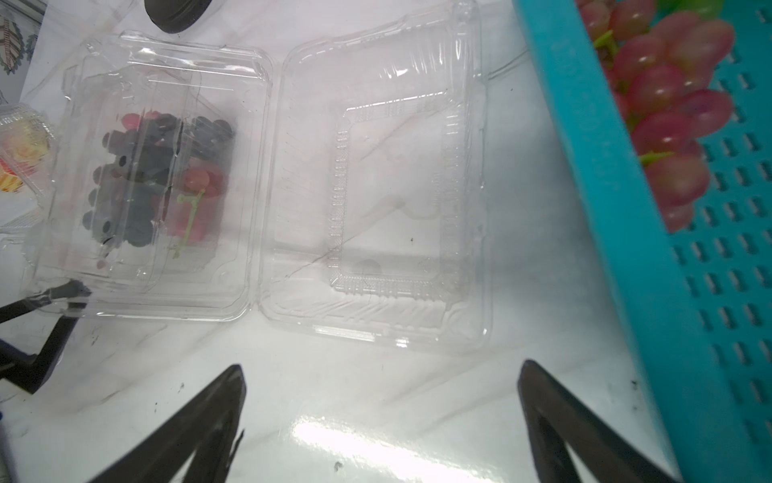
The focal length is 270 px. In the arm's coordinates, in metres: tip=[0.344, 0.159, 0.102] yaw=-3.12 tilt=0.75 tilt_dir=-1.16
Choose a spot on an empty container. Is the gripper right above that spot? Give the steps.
Empty container: at (389, 188)
Going straight down, the gripper lands at: (424, 346)
Offset right in the image ≈ -0.024 m
Offset up in the image ≈ 0.105 m
Image right, in the arm's axes = (cos(yaw), sin(yaw)) = (cos(-3.12), sin(-3.12)) = (-1.000, -0.022)
Image up, in the arm's axes = (-sin(yaw), cos(yaw)) = (0.022, -1.000)
Move = offset right × image right + offset up × image up = -0.024 × (-1.000, -0.022) + 0.105 × (0.022, -1.000) = (0.026, -0.104) m
Target = tip + move = (0.344, 0.159) + (0.026, -0.104) = (0.370, 0.055) m
Length of the move = √(0.026² + (-0.104)²) = 0.107 m
Lined up (within 0.02 m)? 0.107 ≥ 0.02, so no
